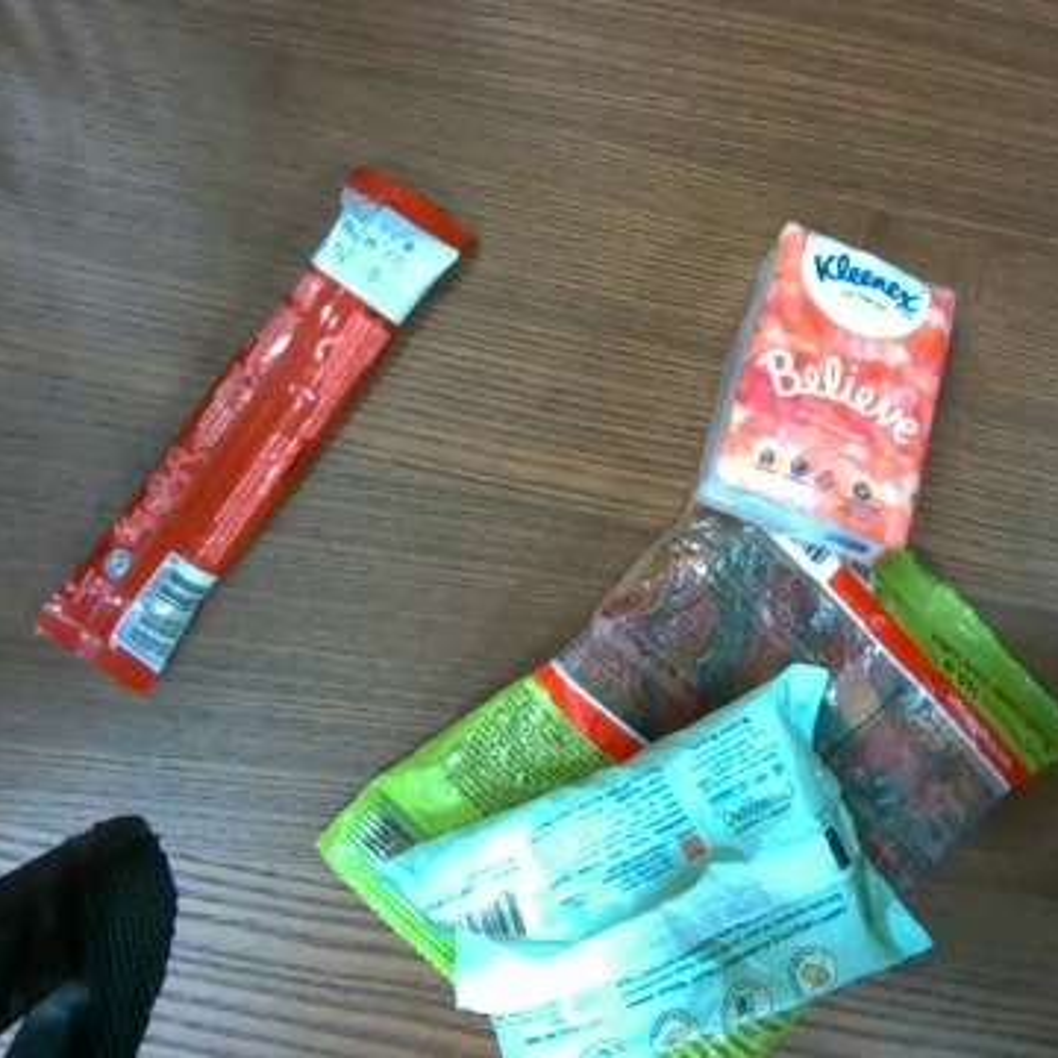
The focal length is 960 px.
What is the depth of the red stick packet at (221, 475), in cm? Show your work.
Real span ≈ 15.2 cm
Edges: (90, 660), (419, 197)
Span in pixels = √((419 − 90)² + (660 − 197)²) = 568 px
Depth = focal length × real span / span in pixels = 960 × 15.2 / 568 = 25.7 cm
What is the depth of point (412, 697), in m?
0.271
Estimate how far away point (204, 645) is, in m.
0.262
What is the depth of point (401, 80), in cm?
25.2
